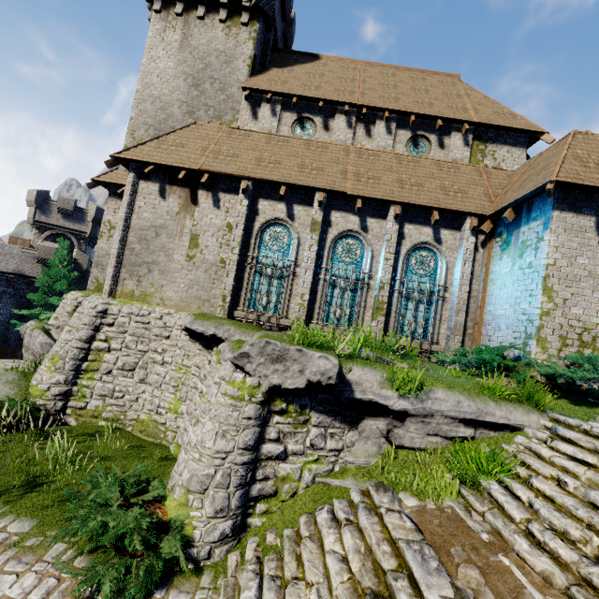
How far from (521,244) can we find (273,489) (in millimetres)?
10703

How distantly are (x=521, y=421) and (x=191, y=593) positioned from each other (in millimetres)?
7348

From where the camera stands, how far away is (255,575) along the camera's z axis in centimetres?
498

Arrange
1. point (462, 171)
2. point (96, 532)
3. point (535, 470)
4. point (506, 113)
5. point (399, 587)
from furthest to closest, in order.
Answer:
point (506, 113)
point (462, 171)
point (535, 470)
point (96, 532)
point (399, 587)

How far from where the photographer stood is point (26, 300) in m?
28.8

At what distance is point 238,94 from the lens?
51.9 feet

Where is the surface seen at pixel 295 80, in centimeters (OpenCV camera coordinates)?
(-23, -1187, 1627)

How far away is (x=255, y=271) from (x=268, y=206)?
9.02 feet

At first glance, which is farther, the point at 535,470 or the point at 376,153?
the point at 376,153

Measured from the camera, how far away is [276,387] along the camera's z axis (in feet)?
21.6

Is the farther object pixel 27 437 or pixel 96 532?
pixel 27 437

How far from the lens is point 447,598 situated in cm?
366

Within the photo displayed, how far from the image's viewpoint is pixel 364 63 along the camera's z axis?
1884 centimetres

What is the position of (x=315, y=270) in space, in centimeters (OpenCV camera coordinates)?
(66, -119, 1209)

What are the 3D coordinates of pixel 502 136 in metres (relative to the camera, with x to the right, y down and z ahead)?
(10.43, -8.41, 15.42)

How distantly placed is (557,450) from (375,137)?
48.4ft

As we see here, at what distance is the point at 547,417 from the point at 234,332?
8.39 meters

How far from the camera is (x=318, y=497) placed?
6461 millimetres

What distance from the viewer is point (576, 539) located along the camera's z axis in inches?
169

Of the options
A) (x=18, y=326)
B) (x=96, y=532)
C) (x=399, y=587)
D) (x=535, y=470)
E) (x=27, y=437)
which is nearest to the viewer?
(x=399, y=587)

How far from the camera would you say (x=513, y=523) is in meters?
4.92

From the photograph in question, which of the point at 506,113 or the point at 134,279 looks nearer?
the point at 134,279

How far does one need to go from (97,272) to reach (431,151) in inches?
717
